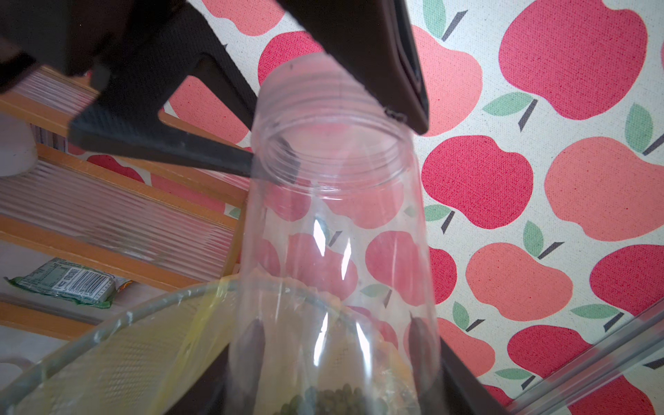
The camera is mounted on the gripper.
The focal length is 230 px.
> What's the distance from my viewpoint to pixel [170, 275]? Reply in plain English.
That's 27.3cm.
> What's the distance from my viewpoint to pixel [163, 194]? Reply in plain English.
That's 36.6cm.
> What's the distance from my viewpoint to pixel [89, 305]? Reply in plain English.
That's 32.6cm.
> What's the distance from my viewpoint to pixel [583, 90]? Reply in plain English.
That's 35.8cm.
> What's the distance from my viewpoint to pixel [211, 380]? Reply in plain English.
That's 6.4cm.
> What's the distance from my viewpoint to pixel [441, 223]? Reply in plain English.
That's 45.9cm.
